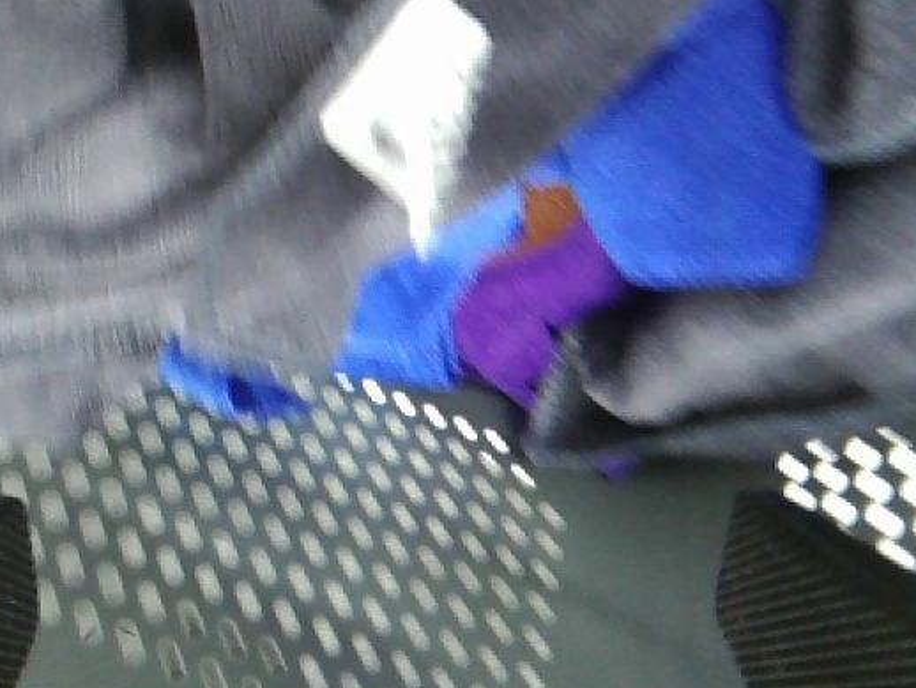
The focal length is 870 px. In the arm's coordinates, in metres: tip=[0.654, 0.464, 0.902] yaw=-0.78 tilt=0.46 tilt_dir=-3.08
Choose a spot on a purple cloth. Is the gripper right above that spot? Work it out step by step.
Purple cloth: at (533, 305)
Spot straight below the gripper: (510, 213)
Gap right in the picture ≈ 0.005 m
Gap up in the picture ≈ -0.054 m
Picture right, in the arm's axes = (cos(yaw), sin(yaw)) = (cos(-0.78), sin(-0.78)) = (0.711, -0.703)
Picture up, in the arm's axes = (-sin(yaw), cos(yaw)) = (0.703, 0.711)
Move = gap right * picture right + gap up * picture up = 0.005 * (0.711, -0.703) + (-0.054) * (0.703, 0.711) = (-0.034, -0.042) m
Goal = tip + move = (0.654, 0.464) + (-0.034, -0.042) = (0.620, 0.422) m
Length of the move = sqrt((-0.034)^2 + (-0.042)^2) = 0.054 m
Lined up (within 0.02 m)? 0.054 >= 0.02, so no
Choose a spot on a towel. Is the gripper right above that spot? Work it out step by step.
Towel: at (83, 174)
Spot straight below the gripper: (510, 213)
Gap right in the picture ≈ -0.079 m
Gap up in the picture ≈ 0.013 m
Picture right, in the arm's axes = (cos(yaw), sin(yaw)) = (cos(-0.78), sin(-0.78)) = (0.711, -0.703)
Picture up, in the arm's axes = (-sin(yaw), cos(yaw)) = (0.703, 0.711)
Move = gap right * picture right + gap up * picture up = -0.079 * (0.711, -0.703) + 0.013 * (0.703, 0.711) = (-0.047, 0.065) m
Goal = tip + move = (0.654, 0.464) + (-0.047, 0.065) = (0.607, 0.529) m
Length of the move = sqrt((-0.047)^2 + 0.065^2) = 0.080 m
Lined up (within 0.02 m)? 0.080 >= 0.02, so no
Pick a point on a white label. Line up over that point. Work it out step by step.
White label: at (409, 91)
Spot straight below the gripper: (510, 213)
Gap right in the picture ≈ -0.008 m
Gap up in the picture ≈ 0.052 m
Picture right, in the arm's axes = (cos(yaw), sin(yaw)) = (cos(-0.78), sin(-0.78)) = (0.711, -0.703)
Picture up, in the arm's axes = (-sin(yaw), cos(yaw)) = (0.703, 0.711)
Move = gap right * picture right + gap up * picture up = -0.008 * (0.711, -0.703) + 0.052 * (0.703, 0.711) = (0.031, 0.043) m
Goal = tip + move = (0.654, 0.464) + (0.031, 0.043) = (0.685, 0.507) m
Length of the move = sqrt(0.031^2 + 0.043^2) = 0.053 m
Lined up already (within 0.02 m)? 0.053 >= 0.02, so no
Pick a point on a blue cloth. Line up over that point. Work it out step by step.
Blue cloth: at (701, 154)
Spot straight below the gripper: (510, 213)
Gap right in the picture ≈ 0.035 m
Gap up in the picture ≈ 0.019 m
Picture right, in the arm's axes = (cos(yaw), sin(yaw)) = (cos(-0.78), sin(-0.78)) = (0.711, -0.703)
Picture up, in the arm's axes = (-sin(yaw), cos(yaw)) = (0.703, 0.711)
Move = gap right * picture right + gap up * picture up = 0.035 * (0.711, -0.703) + 0.019 * (0.703, 0.711) = (0.038, -0.011) m
Goal = tip + move = (0.654, 0.464) + (0.038, -0.011) = (0.692, 0.453) m
Length of the move = sqrt(0.038^2 + (-0.011)^2) = 0.040 m
Lined up already (within 0.02 m)? 0.040 >= 0.02, so no
